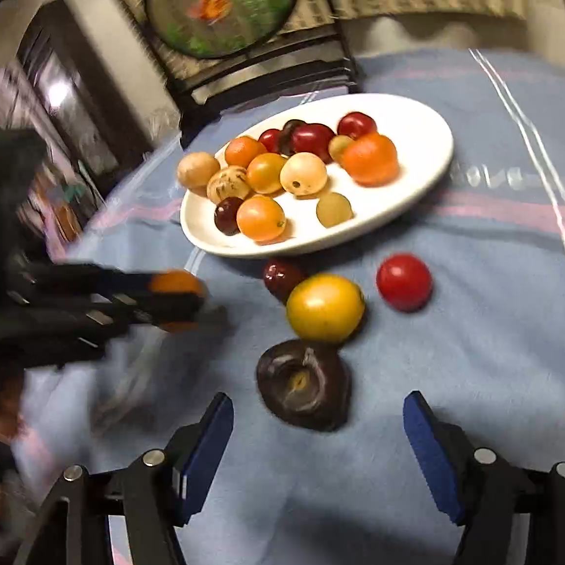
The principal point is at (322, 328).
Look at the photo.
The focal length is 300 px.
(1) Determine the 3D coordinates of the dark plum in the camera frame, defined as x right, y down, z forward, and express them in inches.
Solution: (-0.9, -1.0, 7.0)
